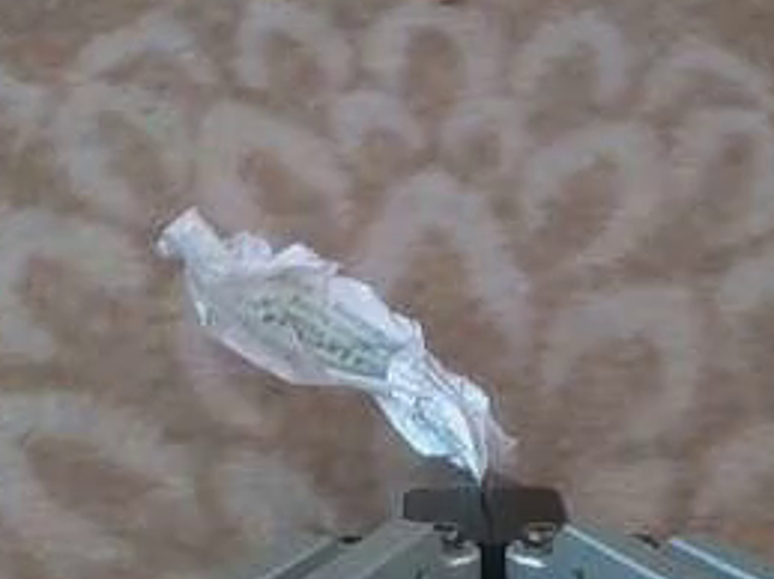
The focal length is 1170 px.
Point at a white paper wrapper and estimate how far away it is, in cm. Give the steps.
Location: (303, 320)
Edges: (314, 384), (368, 287)
Apparent size = sqrt((368 - 314)**2 + (384 - 287)**2) = 111 px
Actual size ~ 2.4 cm
Depth = focal length * actual size / apparent size = 1170 * 2.4 / 111 = 25.3 cm
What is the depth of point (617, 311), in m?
0.279
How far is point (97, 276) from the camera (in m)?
0.278
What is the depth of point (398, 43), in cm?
35.5
